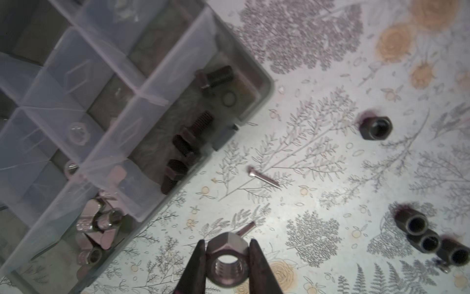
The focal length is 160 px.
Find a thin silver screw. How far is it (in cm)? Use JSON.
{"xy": [263, 177], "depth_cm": 17.0}
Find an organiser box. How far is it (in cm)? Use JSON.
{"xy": [263, 86], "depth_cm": 16.1}
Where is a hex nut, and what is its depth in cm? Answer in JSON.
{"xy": [228, 264], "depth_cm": 7.5}
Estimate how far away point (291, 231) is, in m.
0.18
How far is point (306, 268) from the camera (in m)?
0.18
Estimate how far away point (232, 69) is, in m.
0.15
